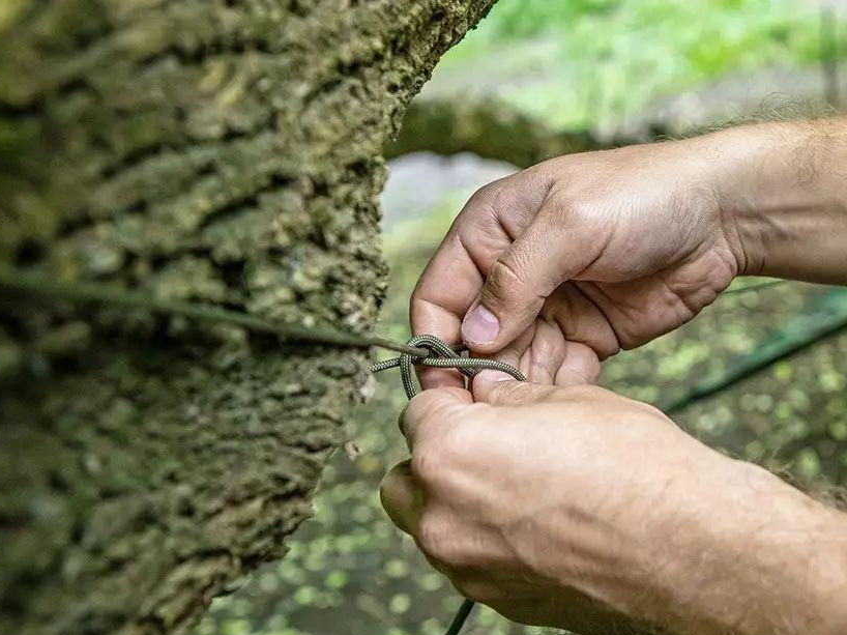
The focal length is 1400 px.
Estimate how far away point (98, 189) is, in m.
0.308
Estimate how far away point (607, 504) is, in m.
0.388
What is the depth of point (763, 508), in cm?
38.8
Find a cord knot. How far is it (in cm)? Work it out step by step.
Location: (441, 362)
Opposite edges: (376, 363), (525, 375)
Apparent size = sqrt((525 - 376)^2 + (375 - 363)^2) = 149 px
True size ≈ 4.8 cm
Distance from the camera = focal length * true size / apparent size = 1400 * 4.8 / 149 = 45.1 cm
